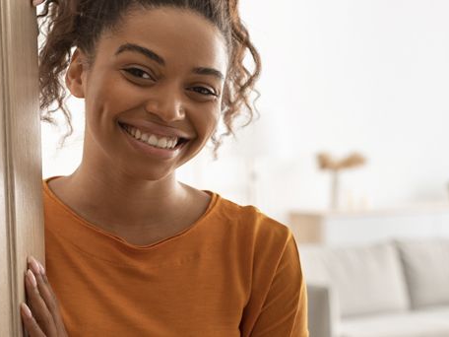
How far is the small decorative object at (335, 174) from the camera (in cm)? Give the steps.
Endpoints: (330, 153), (331, 209)
Real size ≈ 31.8 cm
Size in the image = √((331 − 330)² + (209 − 153)²) = 56 px
Focal length ≈ 1010 px
Depth = focal length × real size ÷ size in the image = 1010 × 31.8 ÷ 56 = 573.5 cm
